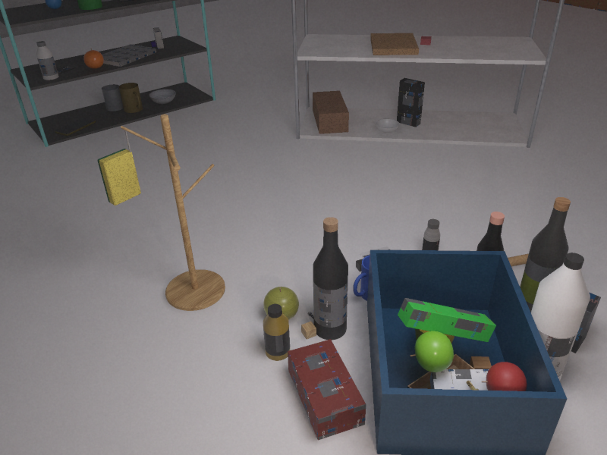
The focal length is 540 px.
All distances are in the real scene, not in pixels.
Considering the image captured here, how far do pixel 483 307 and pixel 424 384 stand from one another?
28.6cm

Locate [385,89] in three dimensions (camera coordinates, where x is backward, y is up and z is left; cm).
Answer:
(-253.9, 65.0, -38.3)

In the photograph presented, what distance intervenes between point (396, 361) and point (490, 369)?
0.789 ft

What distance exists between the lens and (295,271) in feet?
4.718

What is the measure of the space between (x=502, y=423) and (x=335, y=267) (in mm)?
422

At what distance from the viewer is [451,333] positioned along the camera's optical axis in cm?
105.3

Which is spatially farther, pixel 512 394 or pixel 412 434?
pixel 412 434

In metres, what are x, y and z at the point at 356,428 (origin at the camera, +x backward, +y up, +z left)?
(-1.042, -0.386, -0.102)

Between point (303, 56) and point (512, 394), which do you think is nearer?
point (512, 394)

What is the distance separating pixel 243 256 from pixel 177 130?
0.929 m

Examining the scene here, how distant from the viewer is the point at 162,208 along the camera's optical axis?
1.718 meters

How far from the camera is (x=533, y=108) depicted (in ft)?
7.576

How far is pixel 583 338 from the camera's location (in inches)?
47.06

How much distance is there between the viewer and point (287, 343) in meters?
1.172

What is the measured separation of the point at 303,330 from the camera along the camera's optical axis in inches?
48.52

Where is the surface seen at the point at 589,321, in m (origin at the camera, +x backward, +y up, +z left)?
(-1.151, -0.201, -0.608)

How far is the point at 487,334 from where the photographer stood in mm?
1073

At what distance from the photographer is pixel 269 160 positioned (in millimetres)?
1971

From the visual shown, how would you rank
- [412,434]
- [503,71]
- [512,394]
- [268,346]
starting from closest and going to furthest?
[512,394]
[412,434]
[268,346]
[503,71]

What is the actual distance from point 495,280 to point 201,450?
2.394ft

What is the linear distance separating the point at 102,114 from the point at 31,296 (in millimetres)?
1179

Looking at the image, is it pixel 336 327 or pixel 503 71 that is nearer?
pixel 336 327

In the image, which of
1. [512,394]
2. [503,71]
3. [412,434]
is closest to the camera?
[512,394]
